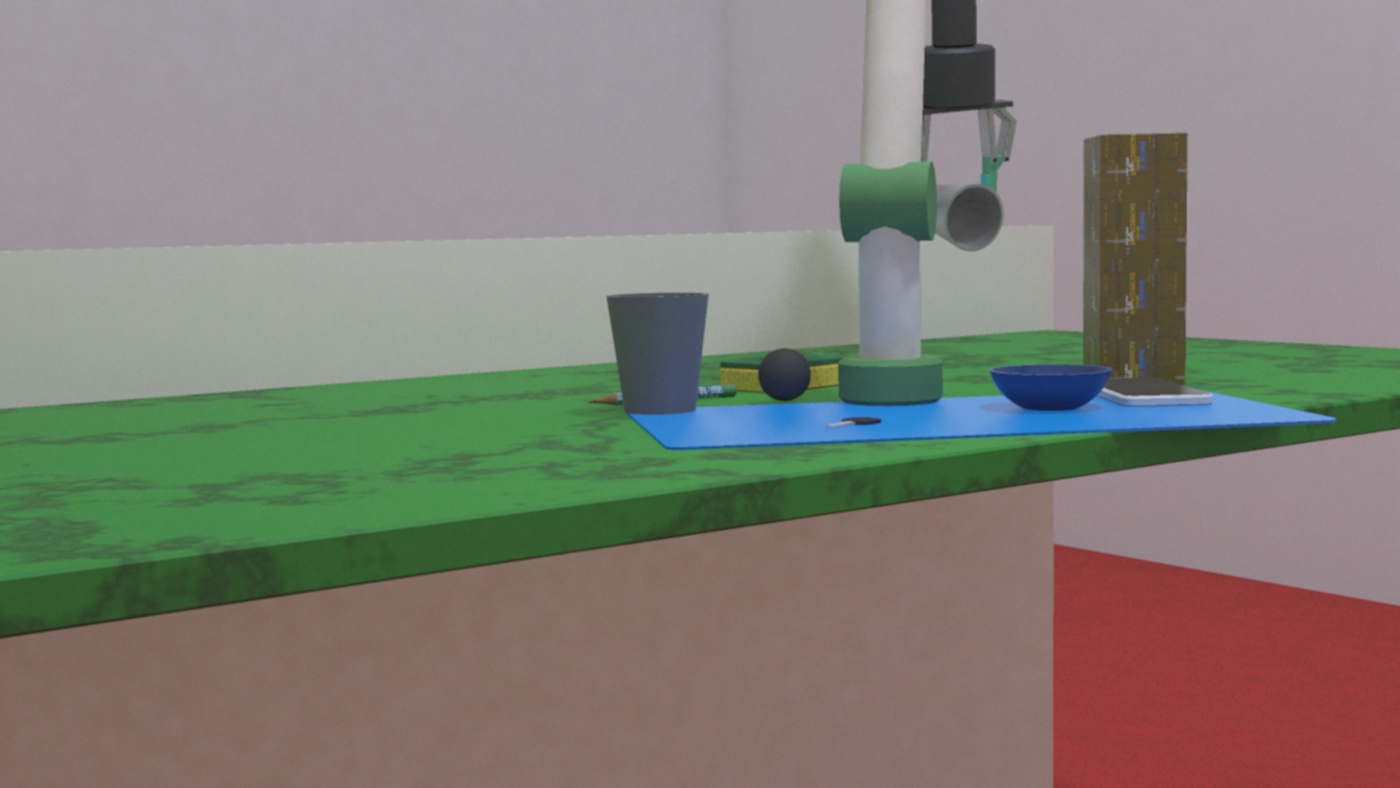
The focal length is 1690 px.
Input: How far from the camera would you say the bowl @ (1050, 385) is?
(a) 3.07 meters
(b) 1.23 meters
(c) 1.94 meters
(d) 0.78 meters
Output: (b) 1.23 meters
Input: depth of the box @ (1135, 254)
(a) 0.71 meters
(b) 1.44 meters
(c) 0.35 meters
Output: (b) 1.44 meters
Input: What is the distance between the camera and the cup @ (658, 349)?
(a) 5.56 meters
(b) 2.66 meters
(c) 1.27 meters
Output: (c) 1.27 meters
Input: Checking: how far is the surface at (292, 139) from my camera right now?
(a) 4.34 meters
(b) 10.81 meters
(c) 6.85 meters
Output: (a) 4.34 meters
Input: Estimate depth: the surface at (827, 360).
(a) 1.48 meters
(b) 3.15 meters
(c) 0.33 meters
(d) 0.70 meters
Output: (a) 1.48 meters
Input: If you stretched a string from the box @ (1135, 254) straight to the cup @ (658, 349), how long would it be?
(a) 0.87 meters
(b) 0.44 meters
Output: (b) 0.44 meters
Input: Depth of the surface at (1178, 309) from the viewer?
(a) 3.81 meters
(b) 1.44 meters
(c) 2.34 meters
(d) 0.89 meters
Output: (b) 1.44 meters
